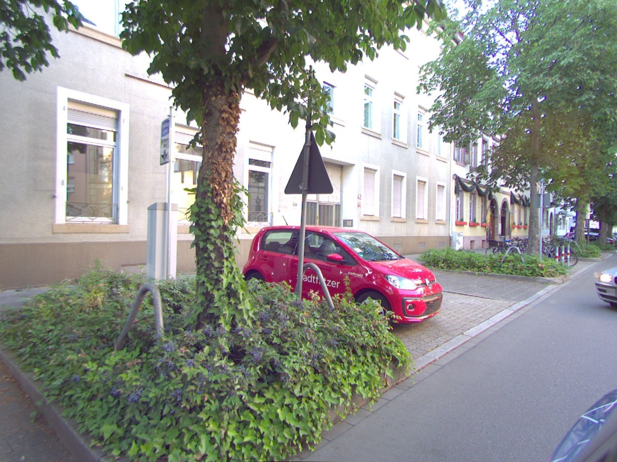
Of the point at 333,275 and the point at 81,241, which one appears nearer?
the point at 333,275

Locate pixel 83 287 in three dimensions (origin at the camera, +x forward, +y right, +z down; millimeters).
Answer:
(4846, -2934, 711)

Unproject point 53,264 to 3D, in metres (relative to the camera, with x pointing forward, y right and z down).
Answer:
(7.23, -4.99, 0.64)

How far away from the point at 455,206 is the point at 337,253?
1936 centimetres

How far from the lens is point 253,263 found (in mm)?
7050

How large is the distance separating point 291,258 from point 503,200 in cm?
2929

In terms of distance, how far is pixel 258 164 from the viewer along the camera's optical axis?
1152cm

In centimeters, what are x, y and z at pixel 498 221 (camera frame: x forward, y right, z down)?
(3092, 1480, -75)

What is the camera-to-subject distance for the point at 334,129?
3.24 meters

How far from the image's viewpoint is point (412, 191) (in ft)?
62.2

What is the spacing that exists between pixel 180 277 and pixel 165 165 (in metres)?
9.77

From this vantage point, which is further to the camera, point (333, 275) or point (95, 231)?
point (95, 231)

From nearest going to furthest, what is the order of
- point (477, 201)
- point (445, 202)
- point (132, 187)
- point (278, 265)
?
point (278, 265) < point (132, 187) < point (445, 202) < point (477, 201)

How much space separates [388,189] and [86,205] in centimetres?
1250

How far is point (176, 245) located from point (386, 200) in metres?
10.4

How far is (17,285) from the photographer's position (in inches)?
267

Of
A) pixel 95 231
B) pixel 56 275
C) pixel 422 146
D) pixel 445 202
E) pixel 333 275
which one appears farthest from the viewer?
pixel 445 202

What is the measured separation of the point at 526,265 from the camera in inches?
471

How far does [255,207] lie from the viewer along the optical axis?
13.8 m

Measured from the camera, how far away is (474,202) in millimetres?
26527

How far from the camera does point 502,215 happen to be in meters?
31.0

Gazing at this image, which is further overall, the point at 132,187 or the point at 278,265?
the point at 132,187

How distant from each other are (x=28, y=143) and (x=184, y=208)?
3.74m
